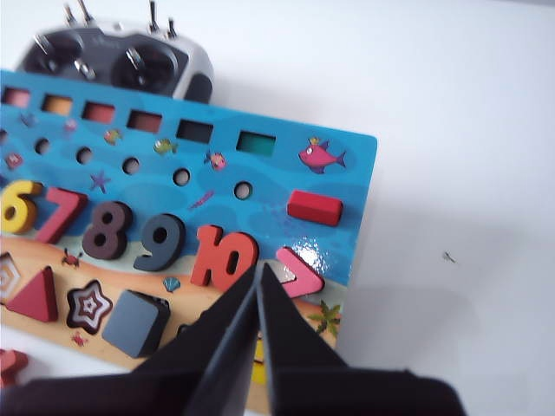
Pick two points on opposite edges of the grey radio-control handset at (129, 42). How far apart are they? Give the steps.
True span ≈ 13.9 cm
Opposite edges: (51, 29), (207, 56)
Span in pixels = √((207 − 51)² + (56 − 29)²) = 158 px
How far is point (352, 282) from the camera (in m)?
0.270
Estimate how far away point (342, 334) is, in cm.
25.4
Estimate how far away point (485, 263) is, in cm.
26.6
